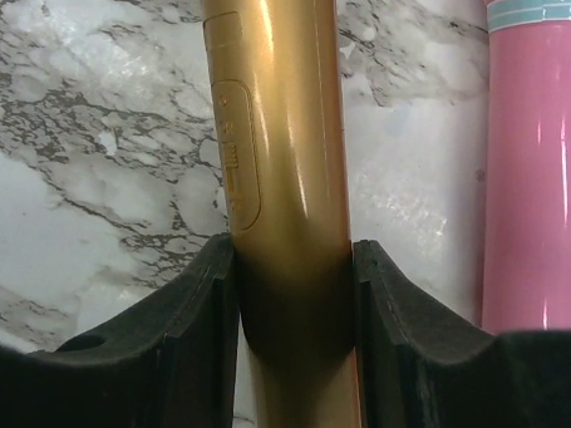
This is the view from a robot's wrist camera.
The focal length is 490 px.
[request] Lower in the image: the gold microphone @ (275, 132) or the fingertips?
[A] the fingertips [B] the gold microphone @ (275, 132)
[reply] [A]
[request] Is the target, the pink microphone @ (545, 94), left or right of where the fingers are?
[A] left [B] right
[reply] [B]
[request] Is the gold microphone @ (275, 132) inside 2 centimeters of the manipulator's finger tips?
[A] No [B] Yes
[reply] [A]
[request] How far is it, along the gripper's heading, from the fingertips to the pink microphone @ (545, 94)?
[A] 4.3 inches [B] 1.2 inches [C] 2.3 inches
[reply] [B]
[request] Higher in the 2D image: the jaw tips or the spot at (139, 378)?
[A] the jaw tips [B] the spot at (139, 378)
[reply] [A]
